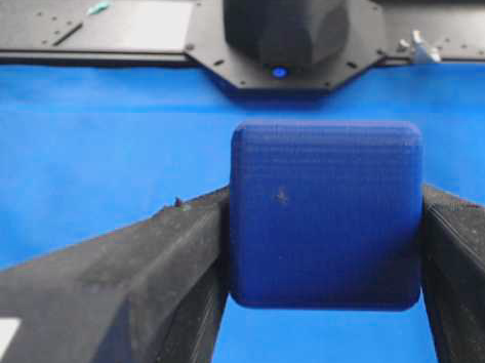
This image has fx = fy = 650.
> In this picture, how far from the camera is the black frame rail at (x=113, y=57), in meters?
Roughly 0.630 meters.
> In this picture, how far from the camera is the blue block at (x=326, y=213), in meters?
Roughly 0.143 meters.
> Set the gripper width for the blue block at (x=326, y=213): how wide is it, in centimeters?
Roughly 4.2 centimeters.
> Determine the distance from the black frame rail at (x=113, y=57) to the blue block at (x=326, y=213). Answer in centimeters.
Roughly 54.0 centimeters.
